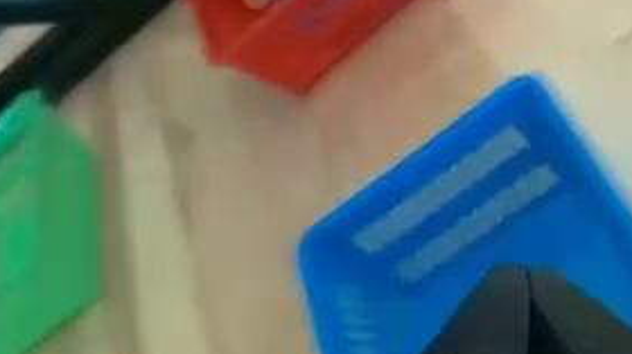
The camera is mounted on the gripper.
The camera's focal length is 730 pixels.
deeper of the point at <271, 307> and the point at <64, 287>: the point at <64, 287>
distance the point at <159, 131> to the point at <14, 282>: 13 centimeters
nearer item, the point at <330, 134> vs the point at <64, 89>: the point at <330, 134>
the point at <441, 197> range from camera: 28 centimeters
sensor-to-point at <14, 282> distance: 43 centimeters
